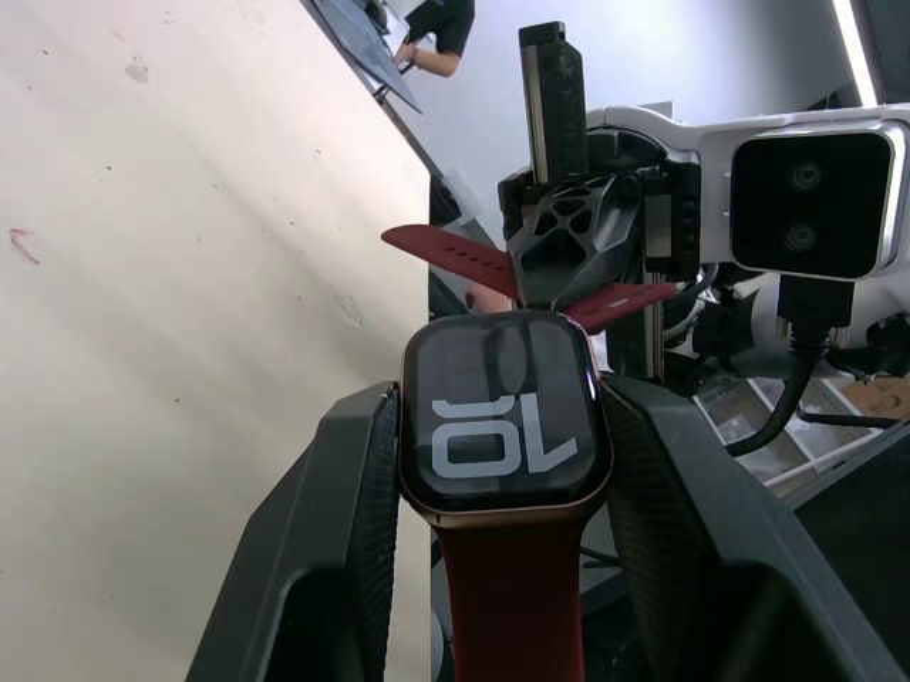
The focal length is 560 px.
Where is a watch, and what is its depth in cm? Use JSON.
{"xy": [504, 439], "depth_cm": 8.8}
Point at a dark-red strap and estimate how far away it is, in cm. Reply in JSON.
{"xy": [514, 576], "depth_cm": 9.0}
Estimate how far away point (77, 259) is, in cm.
17.7
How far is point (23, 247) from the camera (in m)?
0.164
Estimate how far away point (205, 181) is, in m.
0.258
